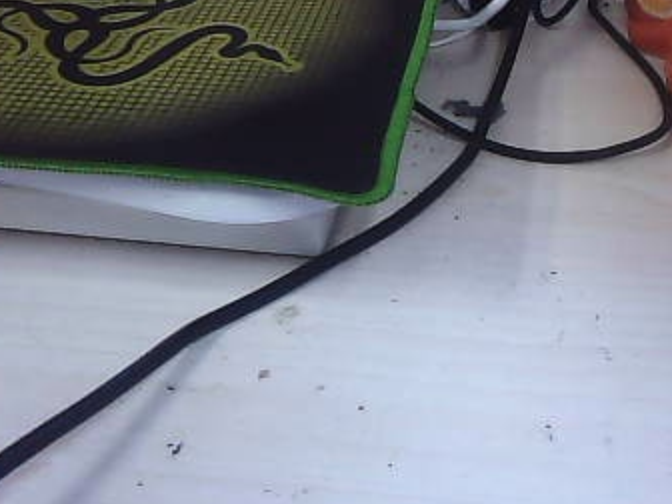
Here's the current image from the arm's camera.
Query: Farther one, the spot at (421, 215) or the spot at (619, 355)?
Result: the spot at (421, 215)
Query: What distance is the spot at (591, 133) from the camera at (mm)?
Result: 417 mm
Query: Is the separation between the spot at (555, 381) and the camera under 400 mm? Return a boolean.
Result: true
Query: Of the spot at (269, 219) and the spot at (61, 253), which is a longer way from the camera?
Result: the spot at (61, 253)
